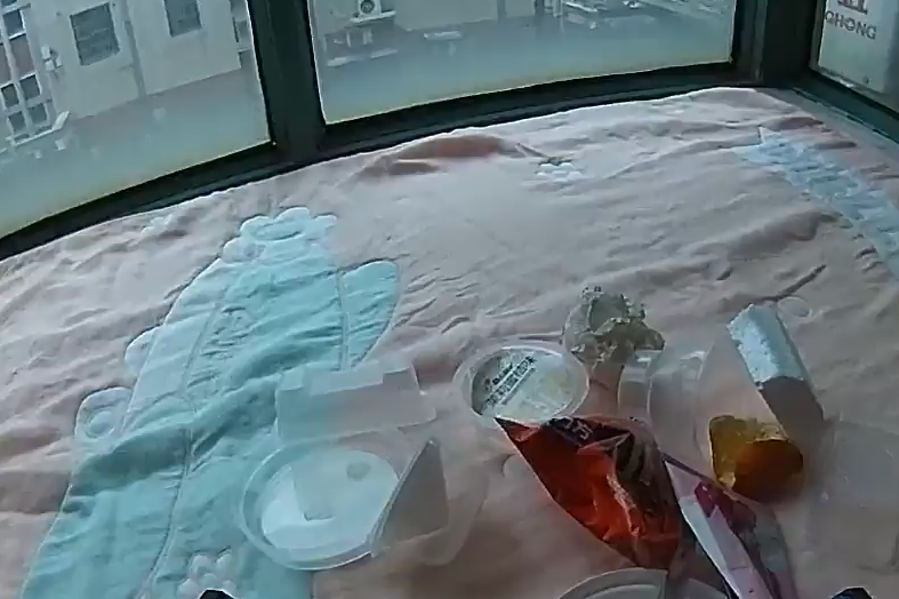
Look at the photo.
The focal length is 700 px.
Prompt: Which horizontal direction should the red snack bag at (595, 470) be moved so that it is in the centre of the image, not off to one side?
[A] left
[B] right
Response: [A] left

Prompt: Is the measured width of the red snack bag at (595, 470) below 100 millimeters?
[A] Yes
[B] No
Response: [A] Yes

